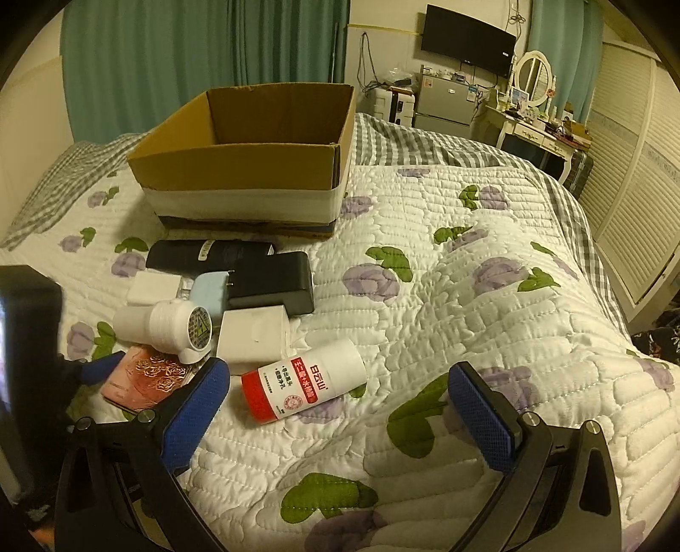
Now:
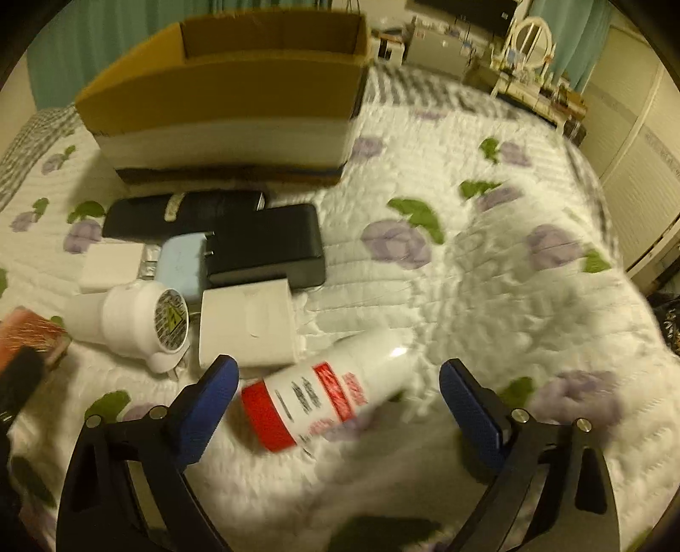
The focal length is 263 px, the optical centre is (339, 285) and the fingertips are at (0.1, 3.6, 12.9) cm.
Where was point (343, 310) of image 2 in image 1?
[325, 331]
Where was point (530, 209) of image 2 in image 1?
[487, 246]
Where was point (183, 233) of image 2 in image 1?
[212, 271]
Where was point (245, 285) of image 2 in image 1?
[253, 308]
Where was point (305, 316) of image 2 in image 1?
[297, 335]
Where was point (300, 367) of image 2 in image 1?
[283, 361]
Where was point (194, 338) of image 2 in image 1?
[214, 345]
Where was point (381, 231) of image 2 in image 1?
[358, 273]
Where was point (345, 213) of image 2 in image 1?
[333, 260]
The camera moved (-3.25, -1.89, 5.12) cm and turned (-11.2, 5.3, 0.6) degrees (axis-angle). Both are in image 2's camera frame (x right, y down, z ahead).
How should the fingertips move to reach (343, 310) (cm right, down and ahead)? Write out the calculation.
Match in image 1: (325, 331)
Lens distortion: small
Corrected for the turn = (325, 331) rotated by (11.2, -5.3, -0.6) degrees = (301, 280)
Disparity in x = 301 - 343 = -42 px
Pixels from centre = 301 - 339 = -38 px
Depth = (focal length · move right - pixels from centre · move ahead) / disparity = (263 · (-3.25) - (-38) · 5.12) / (-42) = (-854.75 - (-194.56)) / (-42) = -660.19 / (-42) = 15.7 cm
Right of the camera = (x - centre x) · depth / focal length = (343 - 339) · 15.7 / 263 = 0.2 cm
Down from the camera = (y - centre y) · depth / focal length = (310 - 285) · 15.7 / 263 = 1.5 cm
From the fingertips = (right, down, depth) - fingertips = (0.2, 1.5, 15.7) - (0.1, 3.6, 12.9) = (0.1, -2.1, 2.8) cm
Is that point where the fingertips would close? no
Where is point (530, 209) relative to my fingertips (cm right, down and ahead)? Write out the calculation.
Match in image 1: (487, 246)
Lens distortion: too large to triangulate
Estimated depth ≈ 15.5 cm
Right of the camera ≈ 14.6 cm
Down from the camera ≈ -5.8 cm
From the fingertips = (right, down, depth) - fingertips = (14.6, -5.8, 15.5) - (0.1, 3.6, 12.9) = (14.5, -9.4, 2.6) cm
Is that point where the fingertips would close? no
